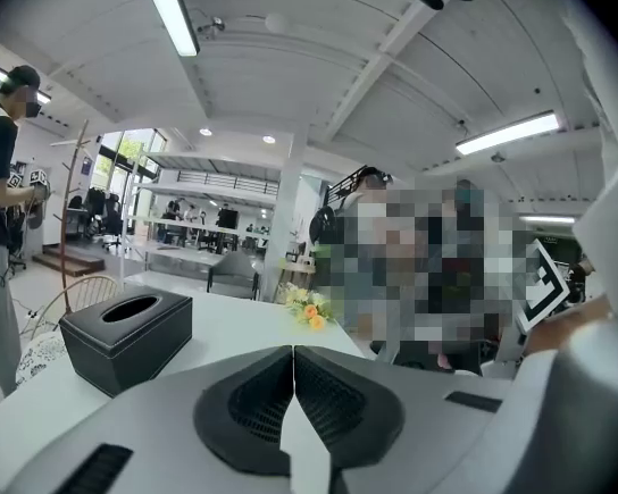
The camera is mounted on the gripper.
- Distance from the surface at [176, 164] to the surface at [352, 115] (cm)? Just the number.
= 251
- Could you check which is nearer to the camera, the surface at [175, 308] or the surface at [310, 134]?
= surface at [175, 308]
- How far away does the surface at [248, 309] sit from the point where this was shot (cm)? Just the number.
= 51
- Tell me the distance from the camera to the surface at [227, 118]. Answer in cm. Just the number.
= 218
